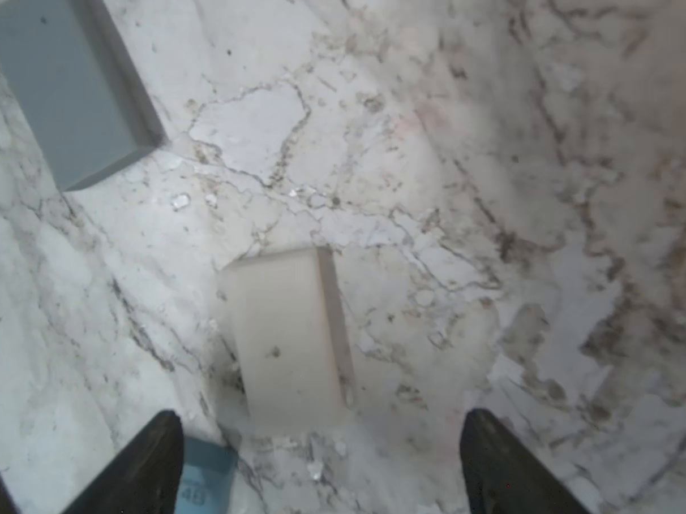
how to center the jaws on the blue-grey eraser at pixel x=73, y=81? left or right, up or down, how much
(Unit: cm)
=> left: 6.0 cm / up: 7.4 cm
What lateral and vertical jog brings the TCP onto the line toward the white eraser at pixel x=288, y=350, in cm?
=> left: 0.7 cm / up: 1.5 cm
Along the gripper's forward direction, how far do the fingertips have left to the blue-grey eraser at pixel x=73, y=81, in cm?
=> 3.5 cm
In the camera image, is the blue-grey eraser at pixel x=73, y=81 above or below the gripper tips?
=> above
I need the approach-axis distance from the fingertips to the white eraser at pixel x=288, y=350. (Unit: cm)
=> 1.2 cm
